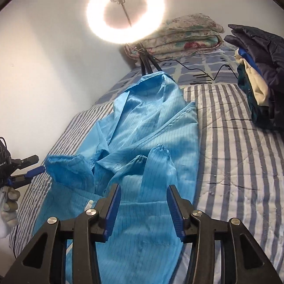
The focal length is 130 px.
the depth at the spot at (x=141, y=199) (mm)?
~165 millimetres

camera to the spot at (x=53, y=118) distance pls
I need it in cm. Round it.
~47 centimetres

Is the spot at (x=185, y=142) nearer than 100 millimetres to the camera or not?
No

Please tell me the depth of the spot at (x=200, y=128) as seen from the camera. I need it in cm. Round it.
~25 centimetres

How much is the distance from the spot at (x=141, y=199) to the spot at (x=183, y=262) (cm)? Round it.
~10 centimetres

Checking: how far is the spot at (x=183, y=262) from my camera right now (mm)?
~106 millimetres

